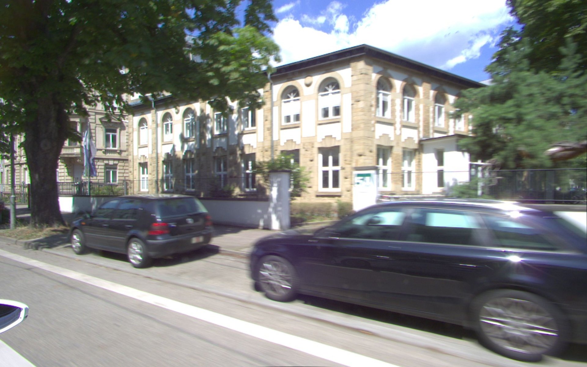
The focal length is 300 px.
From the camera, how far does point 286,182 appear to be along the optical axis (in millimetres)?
10047

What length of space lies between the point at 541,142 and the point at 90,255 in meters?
12.4

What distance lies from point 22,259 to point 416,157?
1689cm

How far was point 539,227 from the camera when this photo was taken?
2910 millimetres

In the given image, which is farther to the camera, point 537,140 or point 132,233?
point 537,140

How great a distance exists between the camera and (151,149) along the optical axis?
937 inches

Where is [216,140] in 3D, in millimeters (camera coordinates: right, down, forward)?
(-5163, -3114, 20129)

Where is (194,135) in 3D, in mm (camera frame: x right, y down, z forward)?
(-7212, -3769, 21840)

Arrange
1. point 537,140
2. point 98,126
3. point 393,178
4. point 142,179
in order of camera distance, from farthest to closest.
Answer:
point 98,126, point 142,179, point 393,178, point 537,140

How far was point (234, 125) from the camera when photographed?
63.0 feet

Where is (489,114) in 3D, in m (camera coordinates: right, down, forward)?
(6.74, -2.47, 10.32)

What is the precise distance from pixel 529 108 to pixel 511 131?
160 cm

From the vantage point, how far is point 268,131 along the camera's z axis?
58.0 feet

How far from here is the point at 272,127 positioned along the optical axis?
17.6 metres

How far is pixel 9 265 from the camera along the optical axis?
21.0 ft

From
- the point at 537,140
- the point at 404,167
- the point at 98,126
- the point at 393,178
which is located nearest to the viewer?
the point at 537,140

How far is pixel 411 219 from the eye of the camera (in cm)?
348

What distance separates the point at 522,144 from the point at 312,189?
31.0 feet

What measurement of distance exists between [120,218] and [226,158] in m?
14.2

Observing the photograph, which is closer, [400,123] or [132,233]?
[132,233]

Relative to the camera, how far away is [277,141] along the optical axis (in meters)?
17.5

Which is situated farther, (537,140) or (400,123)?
(400,123)

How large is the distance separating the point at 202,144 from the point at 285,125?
6.58 metres
